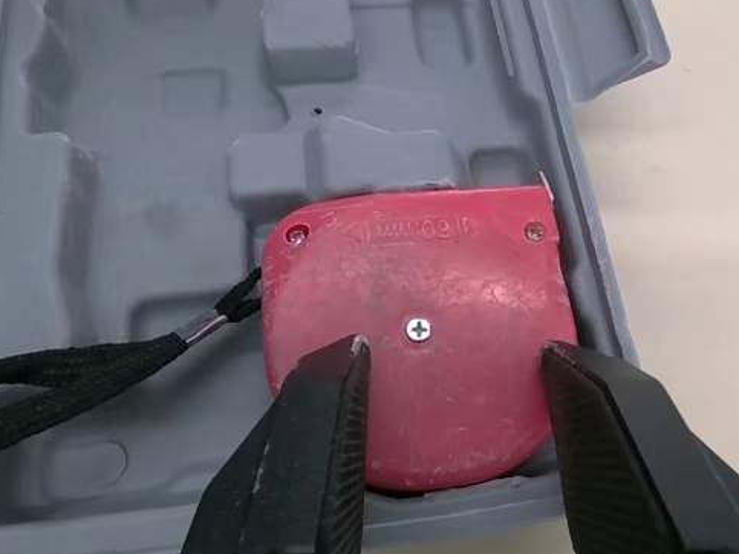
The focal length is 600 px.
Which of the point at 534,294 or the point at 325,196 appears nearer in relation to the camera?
the point at 534,294

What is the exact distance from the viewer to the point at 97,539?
0.317 feet

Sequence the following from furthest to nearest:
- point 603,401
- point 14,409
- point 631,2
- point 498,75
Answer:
point 498,75 > point 631,2 > point 14,409 > point 603,401

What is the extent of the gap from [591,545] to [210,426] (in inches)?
2.96

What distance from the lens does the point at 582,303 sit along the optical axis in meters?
0.12

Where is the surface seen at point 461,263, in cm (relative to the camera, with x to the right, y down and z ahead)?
(1.7, -0.2, 10.7)

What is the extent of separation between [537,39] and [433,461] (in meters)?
0.10

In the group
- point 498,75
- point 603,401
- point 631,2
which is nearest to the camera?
point 603,401

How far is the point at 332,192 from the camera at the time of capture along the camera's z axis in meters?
0.13

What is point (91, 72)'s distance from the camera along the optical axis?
15.1 centimetres

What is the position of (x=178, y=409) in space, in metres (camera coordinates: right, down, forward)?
(-0.038, 0.026, 0.120)

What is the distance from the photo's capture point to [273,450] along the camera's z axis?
68 millimetres

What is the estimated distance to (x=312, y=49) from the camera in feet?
0.47

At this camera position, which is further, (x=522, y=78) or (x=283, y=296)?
(x=522, y=78)

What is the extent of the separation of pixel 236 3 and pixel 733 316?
146 millimetres

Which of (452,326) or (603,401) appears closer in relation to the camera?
(603,401)

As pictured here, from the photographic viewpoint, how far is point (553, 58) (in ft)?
0.43

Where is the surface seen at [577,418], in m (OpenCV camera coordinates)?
(0.030, 0.020, 0.083)

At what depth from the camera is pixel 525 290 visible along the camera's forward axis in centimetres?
10.6

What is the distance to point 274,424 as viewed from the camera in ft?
0.24

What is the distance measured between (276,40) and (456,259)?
0.234ft

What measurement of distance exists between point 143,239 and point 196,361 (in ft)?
0.10

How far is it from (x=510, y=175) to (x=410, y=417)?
0.07 meters
